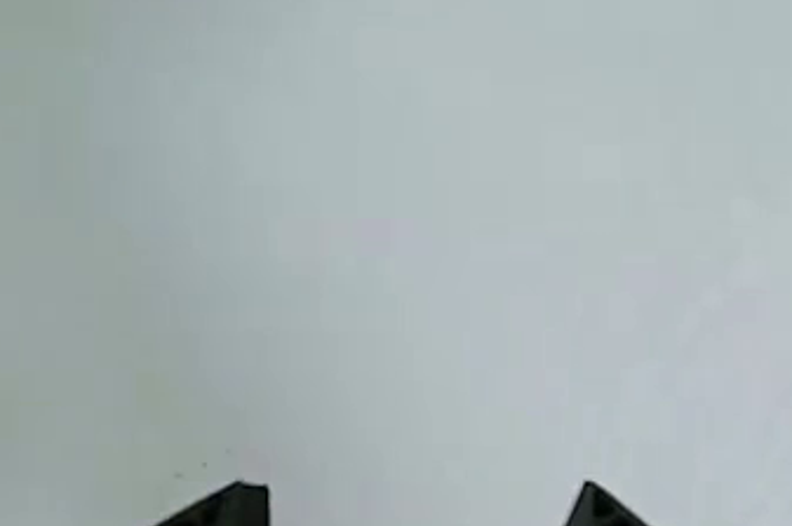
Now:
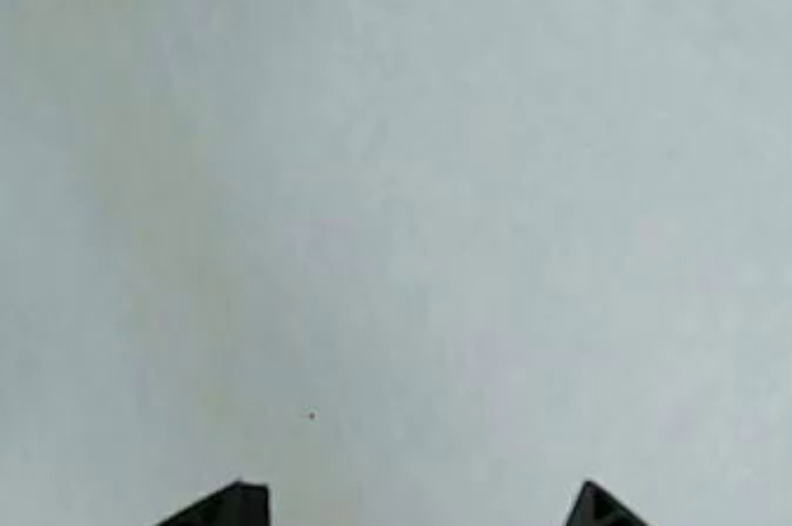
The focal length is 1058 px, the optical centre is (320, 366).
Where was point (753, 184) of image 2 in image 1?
[583, 207]
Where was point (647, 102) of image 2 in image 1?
[473, 139]
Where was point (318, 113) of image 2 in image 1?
[163, 182]
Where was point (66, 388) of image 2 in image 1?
out of view
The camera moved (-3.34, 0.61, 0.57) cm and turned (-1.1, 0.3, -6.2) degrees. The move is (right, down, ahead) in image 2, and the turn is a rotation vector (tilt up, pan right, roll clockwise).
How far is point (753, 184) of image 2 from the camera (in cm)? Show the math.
Same point in image 1: (583, 207)
Lens distortion: small
Corrected for the turn = (583, 207) rotated by (1.1, -0.3, 6.2) degrees = (595, 216)
Shift in x = 595 − 753 = -158 px
Pixels from centre = 595 − 320 = 275 px
Depth = (focal length × move right − pixels from centre × move ahead) / shift = (1058 × (-3.34) − 275 × 0.57) / (-158) = (-3533.72 − 156.75) / (-158) = -3690.47 / (-158) = 23.4 cm
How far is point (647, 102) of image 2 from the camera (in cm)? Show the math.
Same point in image 1: (473, 139)
Lens distortion: small
Corrected for the turn = (473, 139) rotated by (1.1, -0.3, 6.2) degrees = (493, 136)
Shift in x = 493 − 647 = -154 px
Pixels from centre = 493 − 320 = 173 px
Depth = (focal length × move right − pixels from centre × move ahead) / shift = (1058 × (-3.34) − 173 × 0.57) / (-154) = (-3533.72 − 98.61) / (-154) = -3632.33 / (-154) = 23.6 cm
